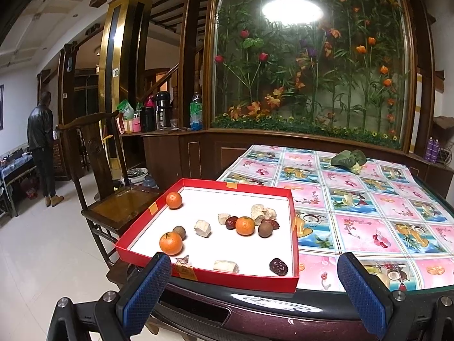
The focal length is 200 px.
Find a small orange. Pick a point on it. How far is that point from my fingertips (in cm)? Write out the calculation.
Where the fingertips would meet: pixel (254, 247), depth: about 13.1 cm
Small orange: pixel (245, 225), depth: about 31.5 cm
Ahead = object depth - fingertip depth = 31.5 - 13.1 = 18.4 cm
Right of the fingertips: about -1.5 cm
Down from the fingertips: about 1.3 cm
Total distance = sqrt(ahead^2 + right^2 + down^2) = sqrt(18.4^2 + (-1.5)^2 + 1.3^2) = 18.5 cm
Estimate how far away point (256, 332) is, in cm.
19.5
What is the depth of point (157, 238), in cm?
30.0
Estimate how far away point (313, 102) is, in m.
1.455
